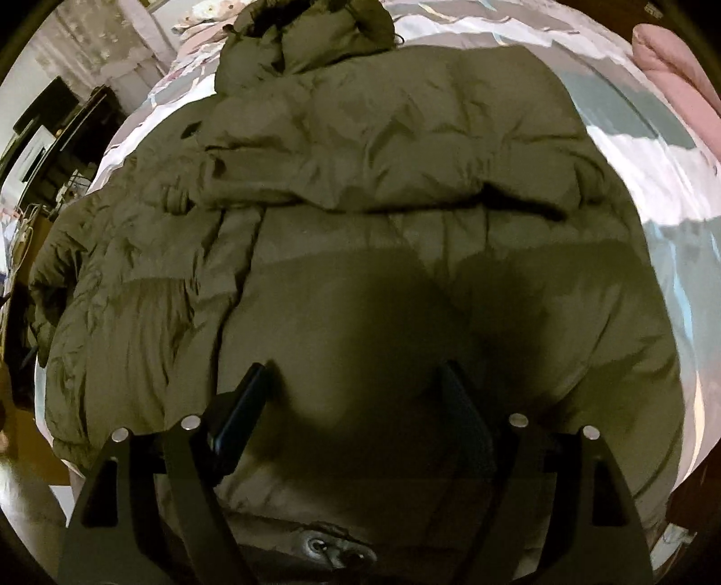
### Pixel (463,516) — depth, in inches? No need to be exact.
3in

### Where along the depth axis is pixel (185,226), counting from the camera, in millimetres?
204mm

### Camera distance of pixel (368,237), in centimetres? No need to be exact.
16cm

